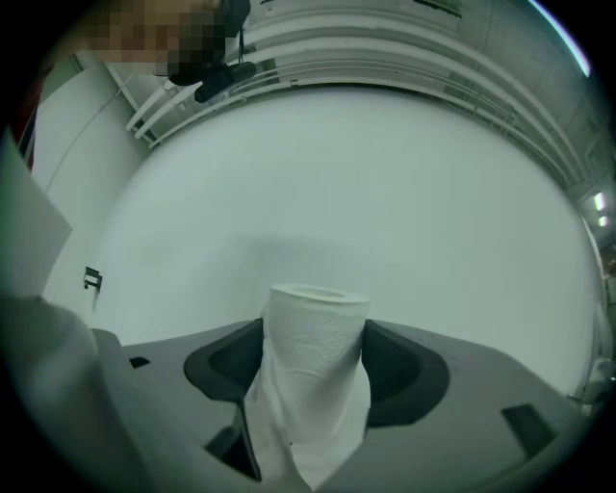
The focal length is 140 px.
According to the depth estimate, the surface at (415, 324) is 176mm from the camera.
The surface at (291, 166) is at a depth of 346mm.
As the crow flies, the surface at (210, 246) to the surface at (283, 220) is 171mm.
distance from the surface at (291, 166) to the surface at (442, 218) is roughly 370mm
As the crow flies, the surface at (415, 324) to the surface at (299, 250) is 220mm.
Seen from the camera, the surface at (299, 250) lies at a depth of 246mm.
